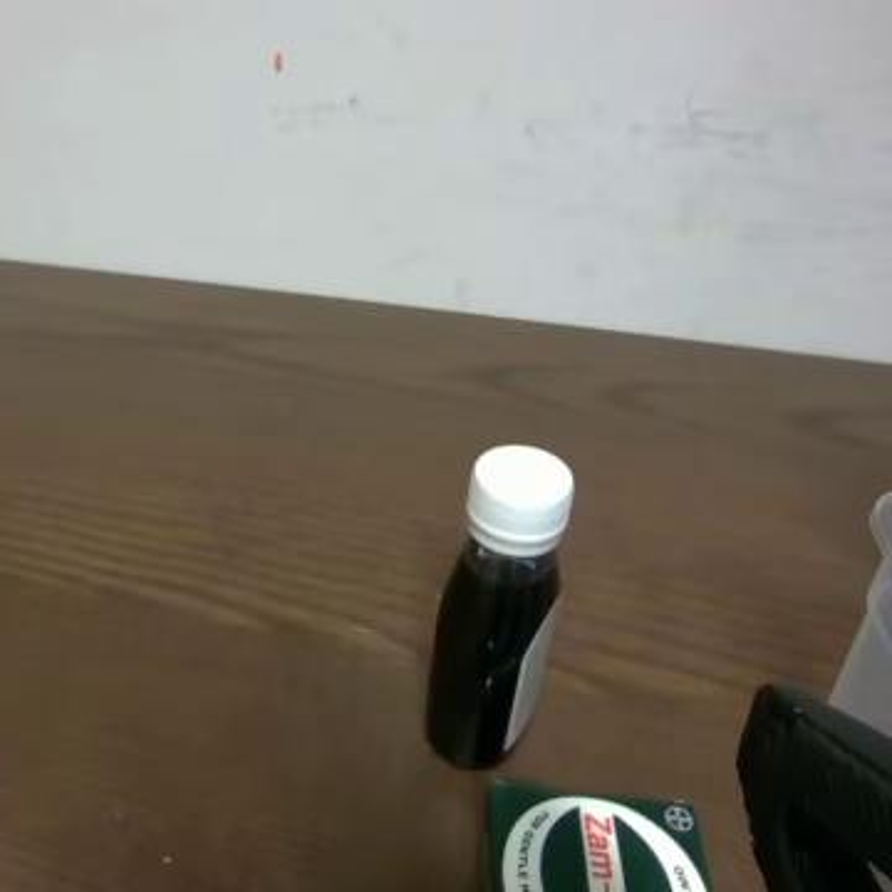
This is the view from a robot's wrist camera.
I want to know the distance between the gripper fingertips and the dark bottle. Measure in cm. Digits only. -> 15.6
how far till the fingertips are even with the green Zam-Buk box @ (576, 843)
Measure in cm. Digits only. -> 8.4
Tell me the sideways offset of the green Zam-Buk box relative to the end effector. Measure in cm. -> right by 6.7
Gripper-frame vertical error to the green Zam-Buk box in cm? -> down by 12.9
